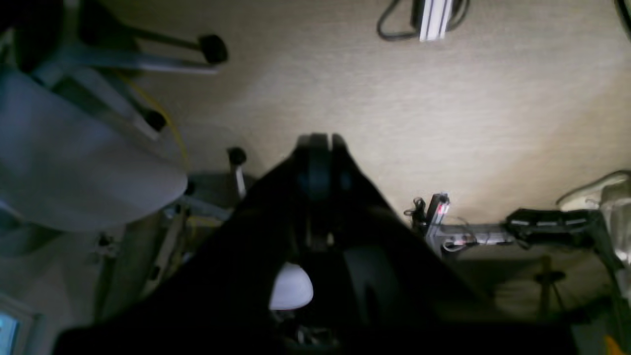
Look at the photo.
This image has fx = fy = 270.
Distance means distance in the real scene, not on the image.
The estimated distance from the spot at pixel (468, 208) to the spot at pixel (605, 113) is 531 mm.
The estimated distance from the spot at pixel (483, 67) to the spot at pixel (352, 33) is 362 mm.
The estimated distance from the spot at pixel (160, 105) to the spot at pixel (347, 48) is 625 mm.
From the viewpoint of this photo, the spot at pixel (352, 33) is 676 mm away.
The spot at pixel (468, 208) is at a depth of 1142 mm.
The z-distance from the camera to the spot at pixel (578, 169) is 939 mm.
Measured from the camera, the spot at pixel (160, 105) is 871 mm away.
